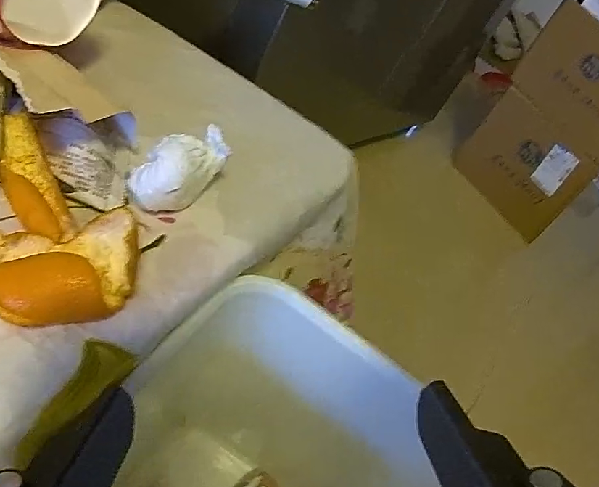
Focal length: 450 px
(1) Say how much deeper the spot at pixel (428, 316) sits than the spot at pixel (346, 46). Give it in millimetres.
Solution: Approx. 146 millimeters
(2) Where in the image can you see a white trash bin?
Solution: (358, 348)
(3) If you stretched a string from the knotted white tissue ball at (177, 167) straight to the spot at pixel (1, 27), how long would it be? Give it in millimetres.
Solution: Approx. 164 millimeters
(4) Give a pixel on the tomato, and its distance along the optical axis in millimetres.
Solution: Tomato not visible
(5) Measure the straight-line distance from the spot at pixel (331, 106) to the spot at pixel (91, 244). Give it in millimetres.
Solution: Approx. 610 millimeters
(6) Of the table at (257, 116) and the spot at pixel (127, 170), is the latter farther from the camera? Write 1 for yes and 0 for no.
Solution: 0
